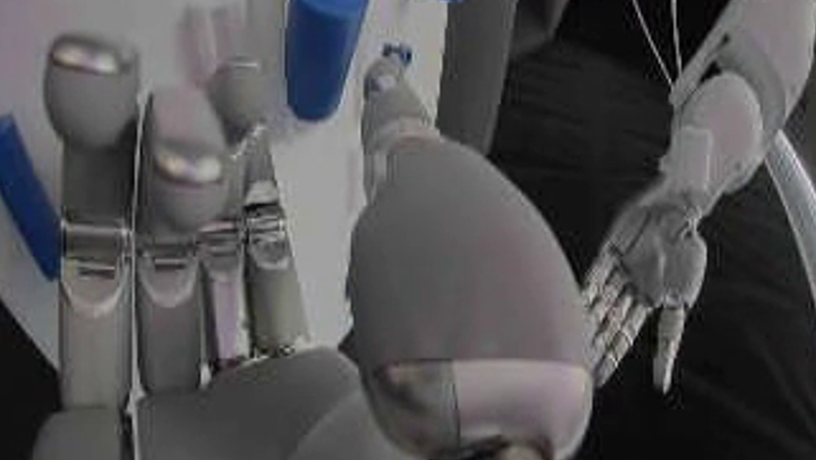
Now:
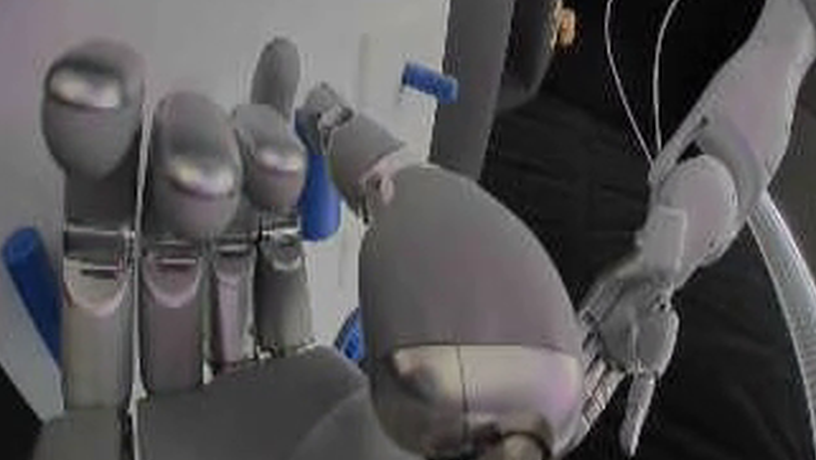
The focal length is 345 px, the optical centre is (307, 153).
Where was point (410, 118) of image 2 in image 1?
[419, 18]
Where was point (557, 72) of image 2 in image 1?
[575, 18]
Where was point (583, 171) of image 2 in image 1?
[602, 114]
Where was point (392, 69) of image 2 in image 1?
out of view
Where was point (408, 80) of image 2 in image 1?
out of view
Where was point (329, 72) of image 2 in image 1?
out of view
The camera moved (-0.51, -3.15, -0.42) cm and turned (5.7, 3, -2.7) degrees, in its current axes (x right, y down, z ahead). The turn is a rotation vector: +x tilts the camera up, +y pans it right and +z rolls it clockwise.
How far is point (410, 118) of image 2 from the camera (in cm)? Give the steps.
Match in image 1: (419, 18)
Lens distortion: too large to triangulate
Estimated depth ≈ 30.1 cm
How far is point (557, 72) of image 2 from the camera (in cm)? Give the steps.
Match in image 1: (575, 18)
Lens distortion: too large to triangulate
Estimated depth ≈ 286.9 cm
